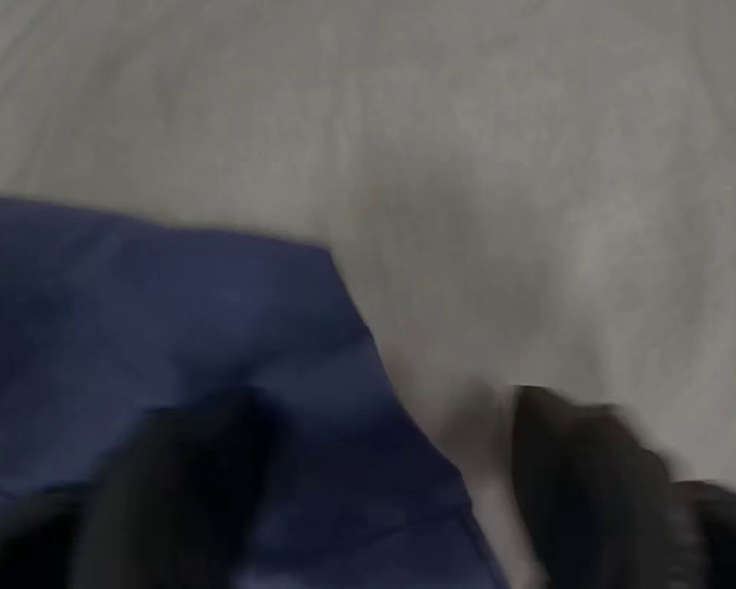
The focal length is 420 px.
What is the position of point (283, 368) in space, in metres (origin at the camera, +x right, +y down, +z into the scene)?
(-0.026, 0.023, 0.126)

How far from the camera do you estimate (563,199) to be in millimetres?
136

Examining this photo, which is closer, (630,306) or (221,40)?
(630,306)

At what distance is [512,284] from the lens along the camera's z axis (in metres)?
0.13

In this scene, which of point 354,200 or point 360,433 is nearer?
point 360,433

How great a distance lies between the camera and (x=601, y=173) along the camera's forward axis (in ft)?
0.46

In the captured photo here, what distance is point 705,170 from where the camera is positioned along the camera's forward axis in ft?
0.45

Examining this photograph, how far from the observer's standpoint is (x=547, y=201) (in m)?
0.14

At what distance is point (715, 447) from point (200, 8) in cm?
33.6

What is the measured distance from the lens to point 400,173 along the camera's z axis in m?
0.14

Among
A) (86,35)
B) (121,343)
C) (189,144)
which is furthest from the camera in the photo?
(86,35)

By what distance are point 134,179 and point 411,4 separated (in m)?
0.17

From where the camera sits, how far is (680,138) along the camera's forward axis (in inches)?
5.64

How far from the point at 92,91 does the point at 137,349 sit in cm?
15.1

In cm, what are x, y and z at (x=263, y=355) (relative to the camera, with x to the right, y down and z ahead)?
(-3.3, 2.0, 12.8)

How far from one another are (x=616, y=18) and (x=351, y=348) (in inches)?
9.60

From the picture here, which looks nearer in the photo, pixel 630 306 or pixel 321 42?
pixel 630 306

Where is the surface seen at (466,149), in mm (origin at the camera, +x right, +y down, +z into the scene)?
(37, -54, 147)

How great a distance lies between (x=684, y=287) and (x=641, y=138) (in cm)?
7.0

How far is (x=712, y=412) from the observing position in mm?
104

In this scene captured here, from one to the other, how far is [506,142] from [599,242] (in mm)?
53

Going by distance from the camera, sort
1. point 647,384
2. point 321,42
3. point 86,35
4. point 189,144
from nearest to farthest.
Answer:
1. point 647,384
2. point 189,144
3. point 321,42
4. point 86,35

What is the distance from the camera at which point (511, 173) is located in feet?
0.46
